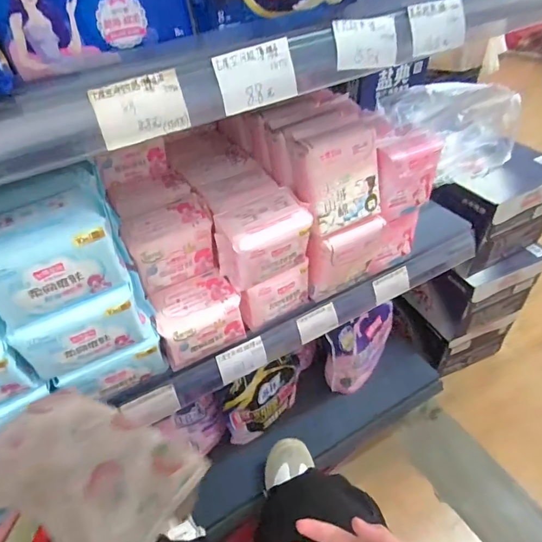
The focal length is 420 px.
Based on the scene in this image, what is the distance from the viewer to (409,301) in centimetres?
110.2

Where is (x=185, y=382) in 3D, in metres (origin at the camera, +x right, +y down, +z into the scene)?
(-0.157, 0.205, 0.763)

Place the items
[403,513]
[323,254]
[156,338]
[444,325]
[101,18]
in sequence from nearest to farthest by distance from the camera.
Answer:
1. [101,18]
2. [156,338]
3. [323,254]
4. [403,513]
5. [444,325]

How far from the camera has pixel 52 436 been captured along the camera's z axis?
312 mm

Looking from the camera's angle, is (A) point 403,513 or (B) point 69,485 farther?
(A) point 403,513

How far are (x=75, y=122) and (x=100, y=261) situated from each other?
0.396 feet

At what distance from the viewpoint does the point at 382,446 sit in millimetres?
973

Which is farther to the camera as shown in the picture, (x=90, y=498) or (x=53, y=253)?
(x=53, y=253)

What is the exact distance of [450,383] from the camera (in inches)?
50.73

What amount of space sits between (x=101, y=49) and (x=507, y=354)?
1.219 m

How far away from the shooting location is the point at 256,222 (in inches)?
18.96

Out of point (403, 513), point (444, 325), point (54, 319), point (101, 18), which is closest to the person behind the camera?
point (101, 18)

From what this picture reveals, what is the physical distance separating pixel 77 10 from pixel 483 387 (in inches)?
51.09

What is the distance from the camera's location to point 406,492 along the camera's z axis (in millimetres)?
935

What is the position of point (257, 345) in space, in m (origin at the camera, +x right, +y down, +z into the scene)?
(-0.019, 0.102, 0.574)

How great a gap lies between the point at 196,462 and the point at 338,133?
0.384 m

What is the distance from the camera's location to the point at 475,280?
0.909m

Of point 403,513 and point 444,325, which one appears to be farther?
point 444,325

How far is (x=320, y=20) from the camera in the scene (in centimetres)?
36.6

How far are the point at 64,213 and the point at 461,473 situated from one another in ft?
3.201

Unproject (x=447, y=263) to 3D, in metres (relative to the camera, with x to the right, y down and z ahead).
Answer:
(0.338, -0.015, 0.830)

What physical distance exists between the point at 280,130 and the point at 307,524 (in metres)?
0.428

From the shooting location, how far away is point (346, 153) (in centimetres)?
50.1
